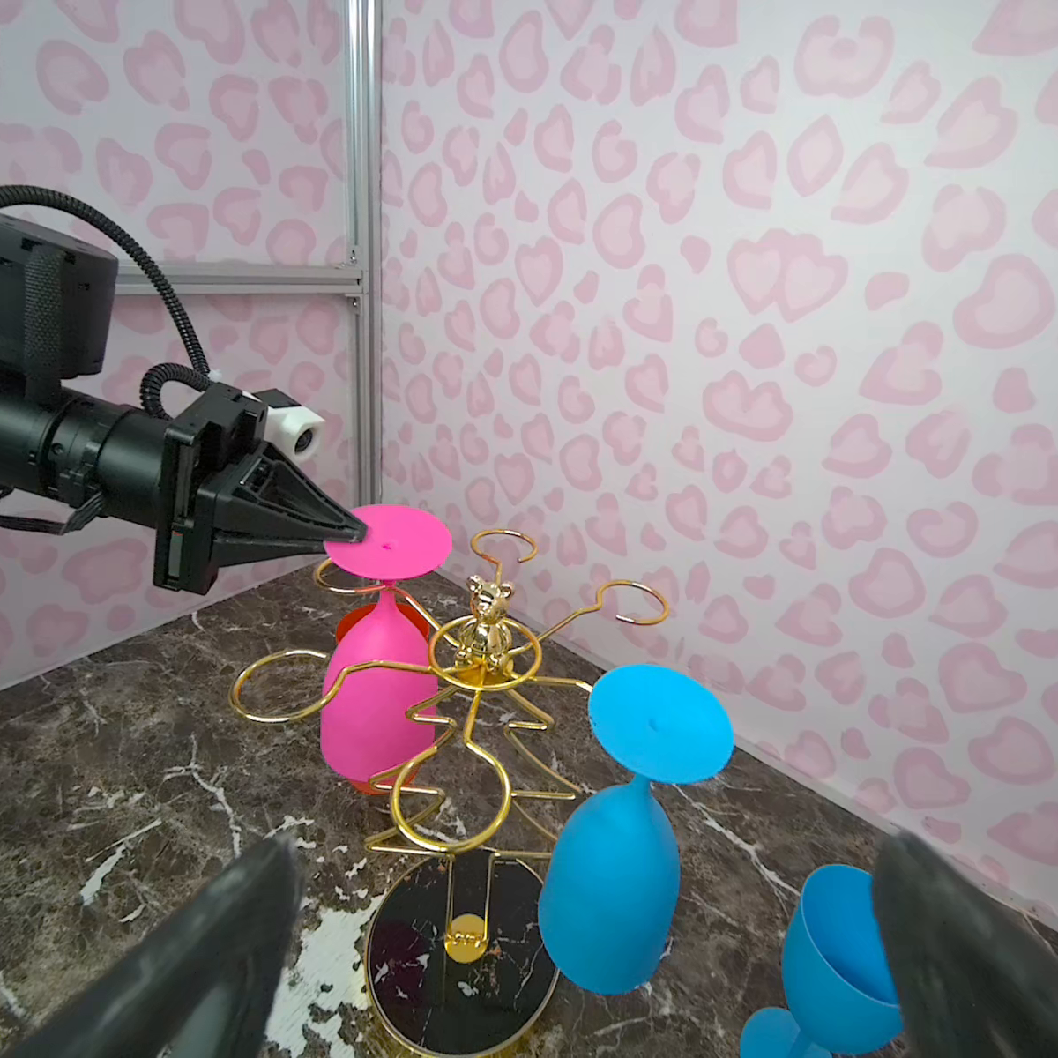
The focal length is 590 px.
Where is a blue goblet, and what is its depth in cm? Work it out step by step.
Pixel: (659, 718)
Opposite edges: (595, 991), (674, 671)
Size in the image = √((674 − 595)² + (991 − 671)²) = 330 px
Actual size ≈ 18.5 cm
Depth = focal length × actual size / size in the image = 590 × 18.5 / 330 = 33.1 cm
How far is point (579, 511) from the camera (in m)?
0.820
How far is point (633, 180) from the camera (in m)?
0.663
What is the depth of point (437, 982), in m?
0.449
